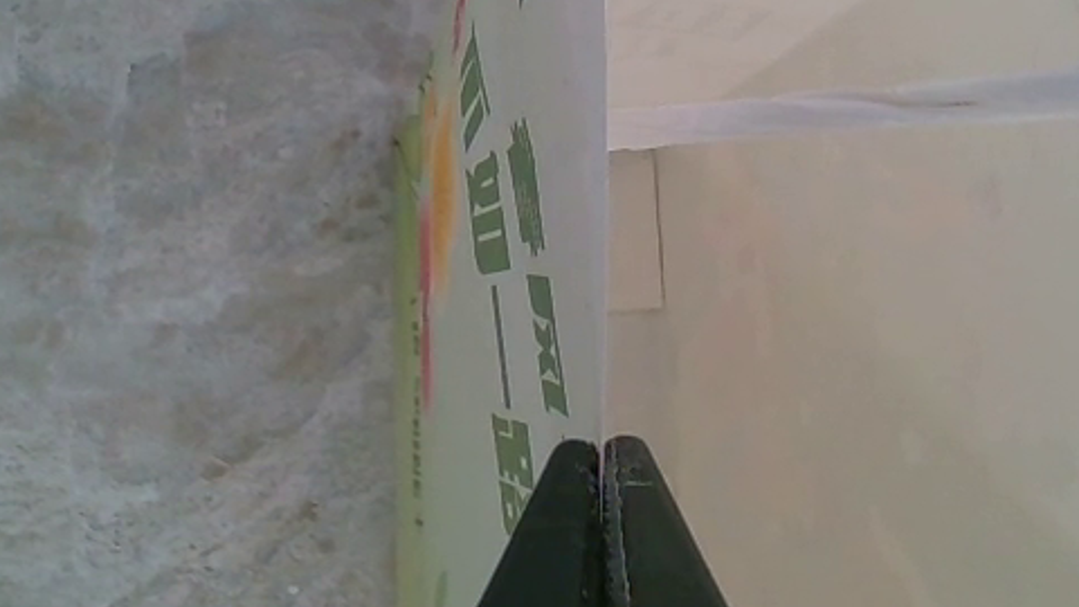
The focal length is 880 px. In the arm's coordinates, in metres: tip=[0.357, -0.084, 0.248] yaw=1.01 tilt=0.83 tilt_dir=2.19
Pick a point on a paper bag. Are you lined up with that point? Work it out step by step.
Paper bag: at (922, 14)
Going straight down, the gripper lands at: (341, 444)
Offset right in the image ≈ 0.115 m
Offset up in the image ≈ 0.105 m
Image right, in the arm's axes = (cos(yaw), sin(yaw)) = (cos(1.01), sin(1.01)) = (0.532, 0.847)
Image up, in the arm's axes = (-sin(yaw), cos(yaw)) = (-0.847, 0.532)
Move = offset right * image right + offset up * image up = 0.115 * (0.532, 0.847) + 0.105 * (-0.847, 0.532) = (-0.028, 0.153) m
Goal = tip + move = (0.357, -0.084) + (-0.028, 0.153) = (0.329, 0.069) m
Length of the move = sqrt((-0.028)^2 + 0.153^2) = 0.156 m
Lined up (within 0.02 m)? 0.156 >= 0.02, so no
